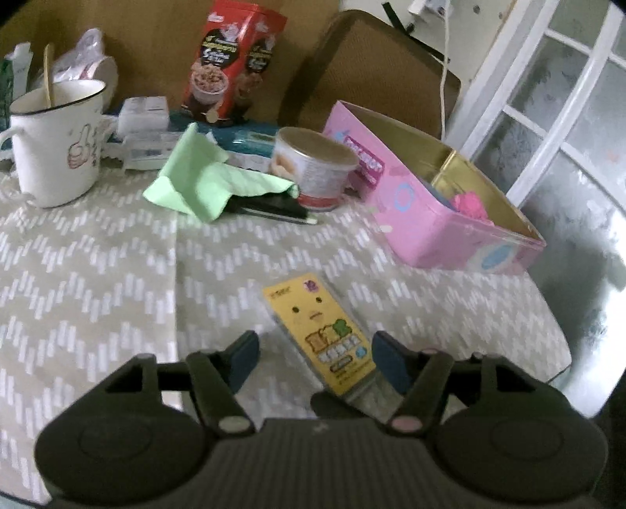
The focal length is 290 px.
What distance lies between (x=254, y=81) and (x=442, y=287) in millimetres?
373

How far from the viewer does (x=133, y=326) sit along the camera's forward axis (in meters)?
0.134

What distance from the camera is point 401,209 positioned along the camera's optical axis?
273 mm

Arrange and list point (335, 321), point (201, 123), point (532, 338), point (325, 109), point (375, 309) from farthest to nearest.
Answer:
point (325, 109), point (201, 123), point (532, 338), point (375, 309), point (335, 321)

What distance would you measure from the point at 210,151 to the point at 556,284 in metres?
0.617

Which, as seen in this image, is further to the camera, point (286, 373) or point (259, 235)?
point (259, 235)

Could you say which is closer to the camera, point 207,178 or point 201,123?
point 207,178

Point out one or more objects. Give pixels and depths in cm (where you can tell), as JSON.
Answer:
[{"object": "red carton", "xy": [231, 67], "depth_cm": 30.3}, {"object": "yellow packet", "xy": [318, 333], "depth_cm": 17.3}, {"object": "pink box", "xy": [449, 242], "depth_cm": 25.7}, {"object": "brown board", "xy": [156, 40]}, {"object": "zigzag tablecloth", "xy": [98, 282], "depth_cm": 13.8}, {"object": "lidded round tub", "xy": [314, 172], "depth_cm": 24.2}]

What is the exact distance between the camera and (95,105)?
14.0 centimetres

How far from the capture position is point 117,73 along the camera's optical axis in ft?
1.000

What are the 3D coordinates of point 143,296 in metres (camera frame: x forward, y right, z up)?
(0.148, -0.104, -0.017)

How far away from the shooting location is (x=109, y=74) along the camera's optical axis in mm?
263

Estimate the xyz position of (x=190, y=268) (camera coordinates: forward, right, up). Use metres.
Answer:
(0.176, -0.084, 0.000)

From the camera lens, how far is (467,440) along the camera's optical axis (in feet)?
0.163

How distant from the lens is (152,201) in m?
0.196

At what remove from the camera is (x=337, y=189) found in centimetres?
26.3

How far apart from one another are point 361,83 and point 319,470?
575 mm

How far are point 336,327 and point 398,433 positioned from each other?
0.124 m
